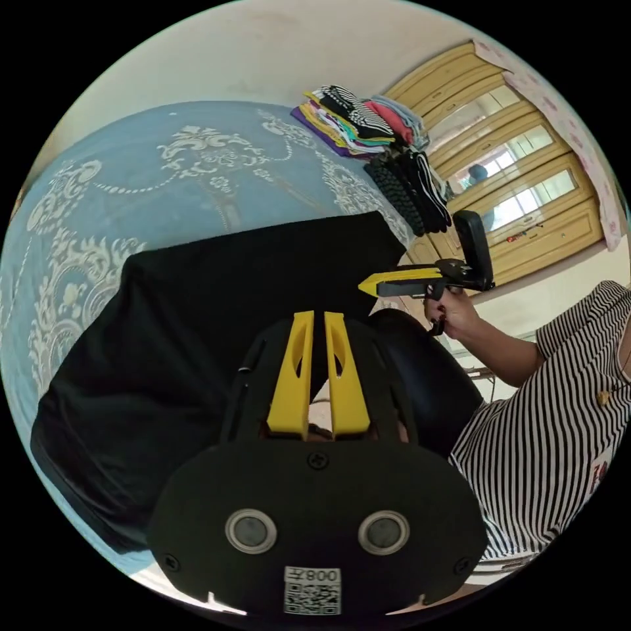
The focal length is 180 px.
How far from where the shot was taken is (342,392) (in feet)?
0.242

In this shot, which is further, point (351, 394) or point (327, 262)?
point (327, 262)

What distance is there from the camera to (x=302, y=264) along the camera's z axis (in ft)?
0.904

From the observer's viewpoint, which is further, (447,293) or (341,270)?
(341,270)

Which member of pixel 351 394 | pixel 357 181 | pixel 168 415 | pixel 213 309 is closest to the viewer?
pixel 351 394

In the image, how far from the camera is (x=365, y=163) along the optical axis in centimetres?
63.2

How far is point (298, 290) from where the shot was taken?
0.260m

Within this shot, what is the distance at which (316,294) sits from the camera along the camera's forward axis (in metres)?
0.276

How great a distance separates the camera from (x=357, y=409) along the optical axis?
0.067 meters

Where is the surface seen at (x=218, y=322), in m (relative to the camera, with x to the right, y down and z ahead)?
(-0.115, 0.001, 0.190)

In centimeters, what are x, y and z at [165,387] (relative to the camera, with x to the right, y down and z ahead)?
(-15.6, 6.7, 14.0)

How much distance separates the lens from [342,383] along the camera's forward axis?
0.253 ft

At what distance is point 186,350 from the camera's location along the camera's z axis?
16.4 centimetres

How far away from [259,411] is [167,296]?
18.7cm

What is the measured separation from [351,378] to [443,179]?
1.453 m

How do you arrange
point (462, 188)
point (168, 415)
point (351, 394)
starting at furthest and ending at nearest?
point (462, 188)
point (168, 415)
point (351, 394)

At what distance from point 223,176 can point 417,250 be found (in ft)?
4.682

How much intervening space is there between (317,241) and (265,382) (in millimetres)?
286

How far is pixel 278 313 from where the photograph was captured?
0.234 meters

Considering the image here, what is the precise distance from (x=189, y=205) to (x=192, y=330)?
0.655ft

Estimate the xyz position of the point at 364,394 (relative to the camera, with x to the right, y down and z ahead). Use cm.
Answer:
(1.9, 3.0, 7.3)

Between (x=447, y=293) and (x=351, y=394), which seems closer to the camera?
(x=351, y=394)

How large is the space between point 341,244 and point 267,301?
0.204 meters
